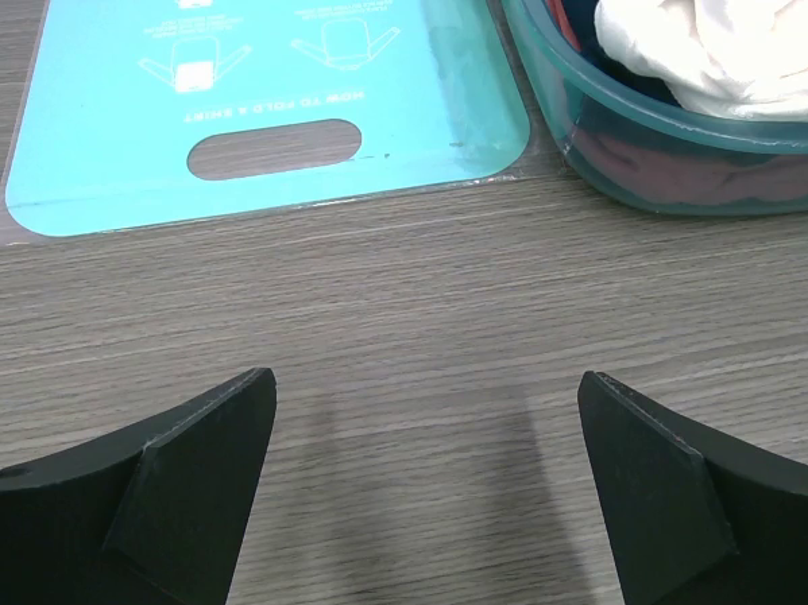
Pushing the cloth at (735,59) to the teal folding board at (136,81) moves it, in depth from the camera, farther
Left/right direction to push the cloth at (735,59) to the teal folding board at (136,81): left.
